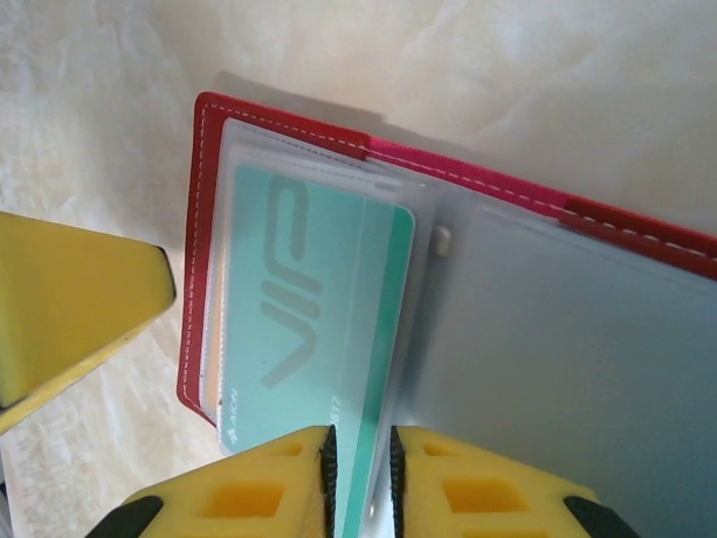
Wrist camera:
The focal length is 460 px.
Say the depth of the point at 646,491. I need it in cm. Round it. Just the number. 8
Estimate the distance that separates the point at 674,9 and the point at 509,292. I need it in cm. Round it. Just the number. 5
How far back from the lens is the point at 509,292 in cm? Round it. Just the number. 9
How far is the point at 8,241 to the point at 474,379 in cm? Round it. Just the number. 9
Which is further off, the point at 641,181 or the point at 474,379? point at 474,379
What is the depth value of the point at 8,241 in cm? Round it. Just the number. 8
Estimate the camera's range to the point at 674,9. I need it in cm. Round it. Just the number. 7
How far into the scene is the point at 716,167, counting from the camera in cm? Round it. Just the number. 7
